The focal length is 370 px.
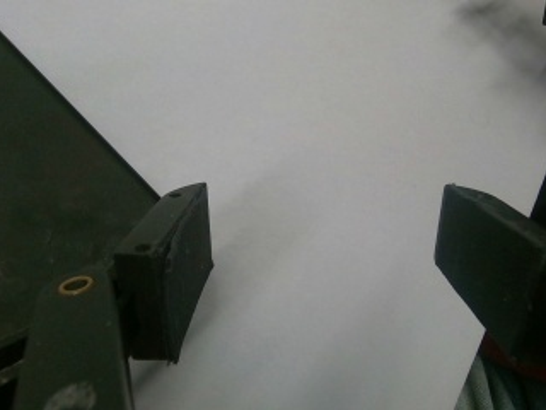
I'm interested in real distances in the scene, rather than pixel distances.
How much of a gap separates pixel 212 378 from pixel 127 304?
6.9cm

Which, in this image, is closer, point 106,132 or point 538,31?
point 106,132

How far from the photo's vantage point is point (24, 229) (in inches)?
4.39

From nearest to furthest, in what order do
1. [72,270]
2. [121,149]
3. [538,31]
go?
1. [72,270]
2. [121,149]
3. [538,31]

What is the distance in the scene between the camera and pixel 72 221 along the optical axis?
11.8 cm

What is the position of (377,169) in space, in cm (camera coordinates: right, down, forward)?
(5.5, -1.8, 19.1)

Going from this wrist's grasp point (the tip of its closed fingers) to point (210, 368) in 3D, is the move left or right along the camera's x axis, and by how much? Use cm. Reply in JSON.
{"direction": "left", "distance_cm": 3.5}

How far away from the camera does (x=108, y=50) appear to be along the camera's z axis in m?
0.162

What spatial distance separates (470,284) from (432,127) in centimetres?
15.9

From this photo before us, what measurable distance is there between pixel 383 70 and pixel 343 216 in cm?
11.2

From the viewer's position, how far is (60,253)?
0.112 metres

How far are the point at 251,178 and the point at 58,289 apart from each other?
0.339 ft

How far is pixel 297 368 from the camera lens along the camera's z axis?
135 millimetres

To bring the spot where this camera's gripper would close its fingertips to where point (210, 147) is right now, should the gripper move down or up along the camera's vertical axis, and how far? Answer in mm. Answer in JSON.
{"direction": "up", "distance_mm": 32}

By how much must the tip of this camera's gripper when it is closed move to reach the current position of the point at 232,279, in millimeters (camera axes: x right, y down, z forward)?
(-29, 20, 27)

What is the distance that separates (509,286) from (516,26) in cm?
36.4

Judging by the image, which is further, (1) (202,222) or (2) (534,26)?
(2) (534,26)

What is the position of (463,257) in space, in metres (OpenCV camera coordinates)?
(0.048, 0.013, 0.091)

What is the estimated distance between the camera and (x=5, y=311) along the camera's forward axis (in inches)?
3.99

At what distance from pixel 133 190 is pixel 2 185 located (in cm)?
3.7

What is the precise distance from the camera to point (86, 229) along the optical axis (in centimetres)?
11.8

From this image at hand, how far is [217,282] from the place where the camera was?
137 mm

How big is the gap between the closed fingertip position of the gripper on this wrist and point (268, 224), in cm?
4.5

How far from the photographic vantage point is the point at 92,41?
0.526 ft

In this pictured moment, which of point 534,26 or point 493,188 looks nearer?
point 493,188

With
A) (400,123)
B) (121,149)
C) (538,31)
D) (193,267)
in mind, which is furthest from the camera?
(538,31)

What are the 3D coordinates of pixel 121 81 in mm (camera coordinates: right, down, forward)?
(-63, -52, 158)
